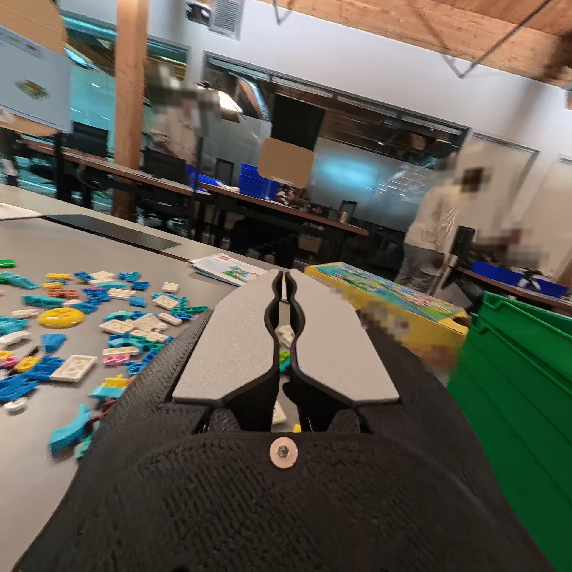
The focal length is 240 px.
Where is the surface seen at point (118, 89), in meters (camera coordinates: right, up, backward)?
(-1.603, 1.879, -2.291)

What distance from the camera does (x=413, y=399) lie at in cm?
6.3

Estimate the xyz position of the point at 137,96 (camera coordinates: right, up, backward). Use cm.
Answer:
(-145.1, 185.4, -235.0)

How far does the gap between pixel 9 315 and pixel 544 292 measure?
116.04 inches

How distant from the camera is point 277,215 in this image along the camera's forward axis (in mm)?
1728

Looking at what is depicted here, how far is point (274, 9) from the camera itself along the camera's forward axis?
9.150 feet

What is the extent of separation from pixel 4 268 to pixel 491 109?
4742mm

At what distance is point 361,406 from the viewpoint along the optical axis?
0.203 feet

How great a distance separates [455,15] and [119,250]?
4548 mm

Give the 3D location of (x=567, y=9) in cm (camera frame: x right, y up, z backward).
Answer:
(290.4, 285.2, -247.1)

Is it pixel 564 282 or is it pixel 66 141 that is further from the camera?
pixel 66 141

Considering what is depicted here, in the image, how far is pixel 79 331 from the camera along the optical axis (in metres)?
0.22

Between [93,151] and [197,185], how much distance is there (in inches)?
82.14

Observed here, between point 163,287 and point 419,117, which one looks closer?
point 163,287

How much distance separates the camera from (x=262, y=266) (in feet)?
1.94

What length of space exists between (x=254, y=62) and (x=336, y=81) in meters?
1.13

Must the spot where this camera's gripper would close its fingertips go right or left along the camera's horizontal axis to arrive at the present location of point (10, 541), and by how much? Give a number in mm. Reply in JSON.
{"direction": "left", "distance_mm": 115}

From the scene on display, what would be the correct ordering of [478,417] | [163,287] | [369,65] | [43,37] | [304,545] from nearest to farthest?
[304,545], [478,417], [163,287], [43,37], [369,65]

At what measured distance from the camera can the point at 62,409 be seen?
0.15m

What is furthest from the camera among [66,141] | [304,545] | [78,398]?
[66,141]

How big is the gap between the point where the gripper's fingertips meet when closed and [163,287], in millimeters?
267

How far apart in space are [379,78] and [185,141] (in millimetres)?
2741

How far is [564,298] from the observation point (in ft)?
6.28

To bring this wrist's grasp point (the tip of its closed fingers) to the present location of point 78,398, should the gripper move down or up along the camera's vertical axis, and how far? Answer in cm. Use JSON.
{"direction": "down", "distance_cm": 8.6}

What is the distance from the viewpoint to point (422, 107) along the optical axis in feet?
10.53

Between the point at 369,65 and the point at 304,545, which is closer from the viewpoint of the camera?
the point at 304,545

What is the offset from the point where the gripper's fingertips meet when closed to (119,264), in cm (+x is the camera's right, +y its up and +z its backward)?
(-26.2, 2.4, -23.4)
